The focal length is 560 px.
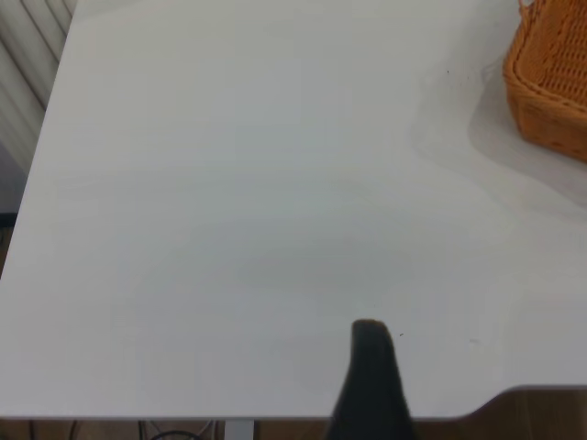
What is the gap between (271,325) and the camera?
49.0 cm

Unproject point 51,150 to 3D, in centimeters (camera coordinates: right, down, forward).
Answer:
(-25.6, -7.9, 58.5)

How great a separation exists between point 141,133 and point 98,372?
0.248 metres

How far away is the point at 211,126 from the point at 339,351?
0.272 m

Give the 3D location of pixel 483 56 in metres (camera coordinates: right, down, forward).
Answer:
(0.200, -0.186, 0.616)

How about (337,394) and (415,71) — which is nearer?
(337,394)

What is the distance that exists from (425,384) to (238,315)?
16.8cm

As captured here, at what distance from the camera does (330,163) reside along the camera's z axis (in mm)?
563

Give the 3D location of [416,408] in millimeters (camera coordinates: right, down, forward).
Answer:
(94, 146, 454)

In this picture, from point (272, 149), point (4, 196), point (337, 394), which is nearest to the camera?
point (337, 394)

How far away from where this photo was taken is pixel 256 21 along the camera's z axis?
2.150 feet

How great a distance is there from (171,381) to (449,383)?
0.230 meters

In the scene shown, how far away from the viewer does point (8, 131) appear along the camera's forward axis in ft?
2.160

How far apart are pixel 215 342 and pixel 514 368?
0.819 feet

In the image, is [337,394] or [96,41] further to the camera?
[96,41]

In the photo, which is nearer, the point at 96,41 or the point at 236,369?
the point at 236,369

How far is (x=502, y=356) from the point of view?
469 millimetres

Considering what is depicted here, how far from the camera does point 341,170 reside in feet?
1.833

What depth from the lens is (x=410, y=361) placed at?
0.470 m

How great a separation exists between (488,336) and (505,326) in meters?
0.018

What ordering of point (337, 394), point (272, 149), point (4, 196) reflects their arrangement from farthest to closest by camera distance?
point (4, 196), point (272, 149), point (337, 394)

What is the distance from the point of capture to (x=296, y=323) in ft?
1.607

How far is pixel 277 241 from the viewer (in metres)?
0.526
